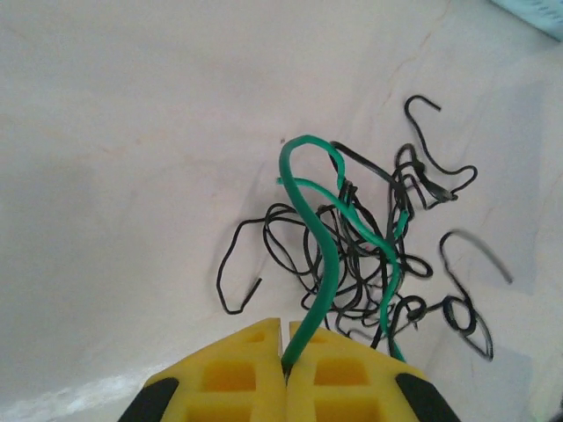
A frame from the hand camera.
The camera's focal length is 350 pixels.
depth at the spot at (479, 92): 0.295 m
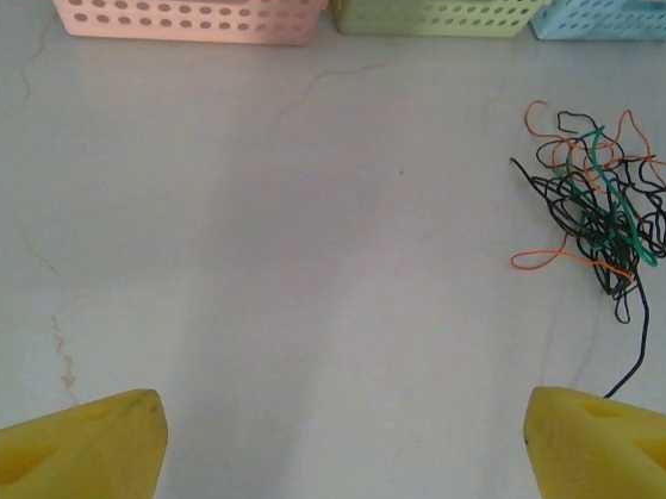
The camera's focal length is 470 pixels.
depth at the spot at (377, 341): 0.336 m
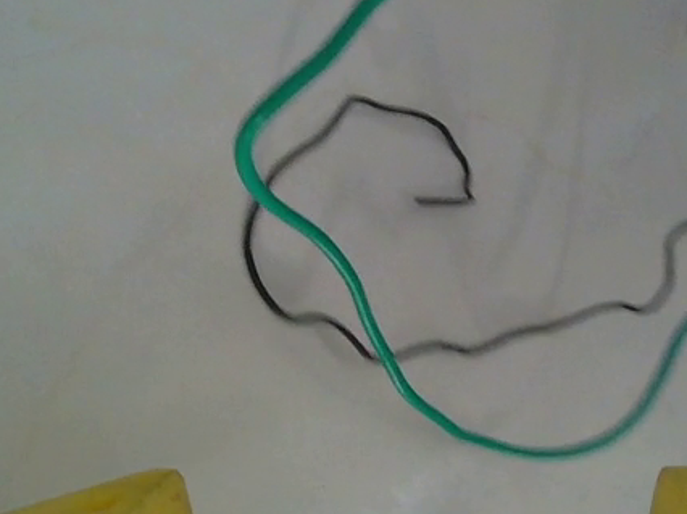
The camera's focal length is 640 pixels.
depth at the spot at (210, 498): 0.145 m
